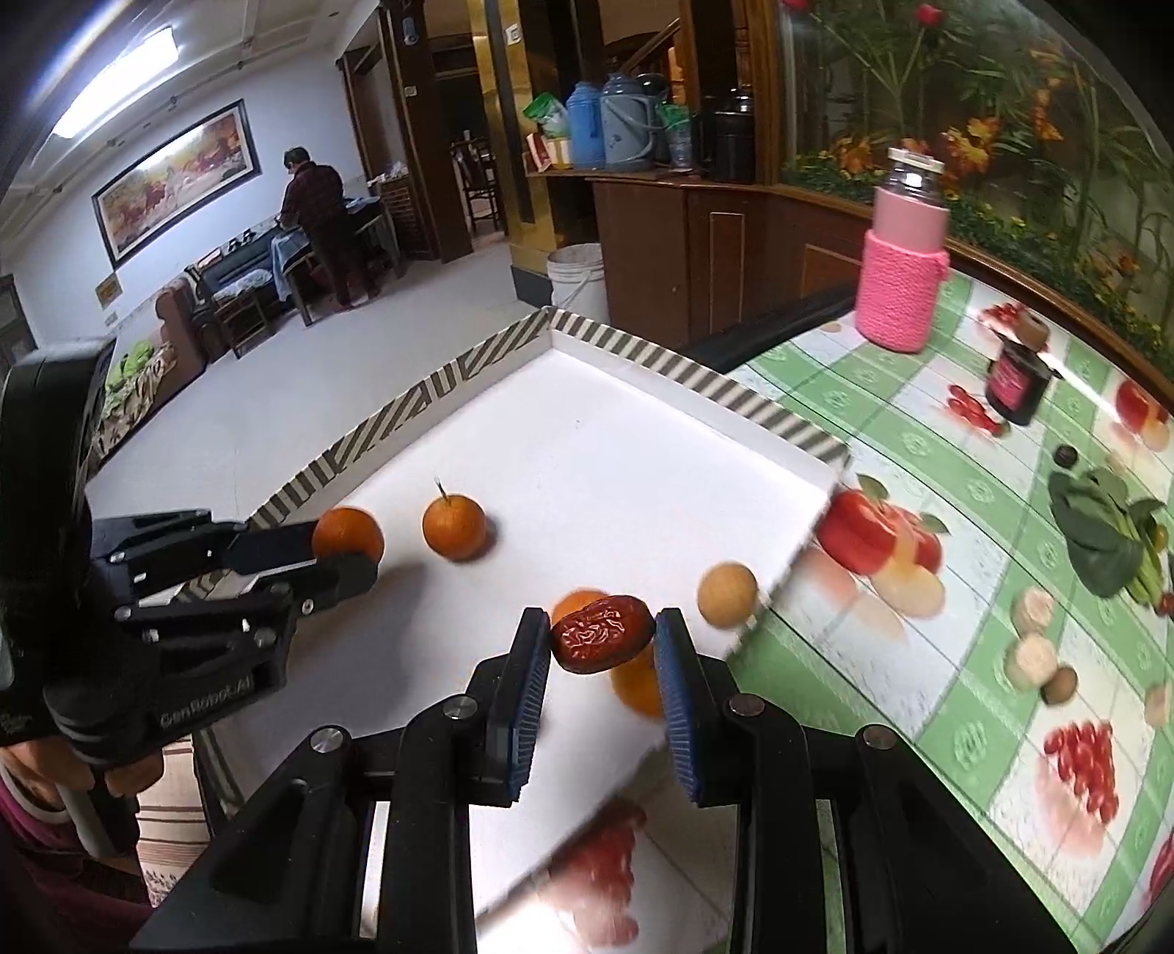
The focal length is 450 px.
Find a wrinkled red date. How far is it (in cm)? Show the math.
Pixel: (602, 635)
Edge pixels: (588, 605), (616, 665)
Span in the image = √((616 - 588)² + (665 - 605)²) = 66 px
Real span ≈ 1.8 cm
Depth = focal length · real span / span in the image = 450 · 1.8 / 66 = 12.3 cm
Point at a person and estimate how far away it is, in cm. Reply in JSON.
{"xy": [316, 221], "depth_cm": 205.6}
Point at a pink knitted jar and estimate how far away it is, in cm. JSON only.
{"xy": [905, 287], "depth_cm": 28.2}
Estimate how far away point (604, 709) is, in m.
0.168
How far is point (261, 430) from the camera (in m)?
1.805
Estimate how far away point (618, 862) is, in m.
0.130
